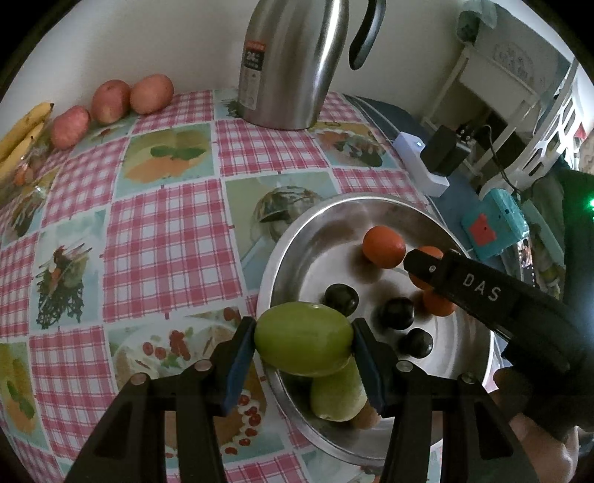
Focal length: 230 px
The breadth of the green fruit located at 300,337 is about 46 millimetres.
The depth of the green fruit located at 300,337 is 99 millimetres.
